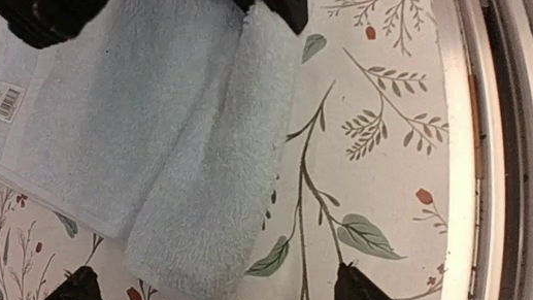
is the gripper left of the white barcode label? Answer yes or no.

No

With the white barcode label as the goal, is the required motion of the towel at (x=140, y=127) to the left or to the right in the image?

Left

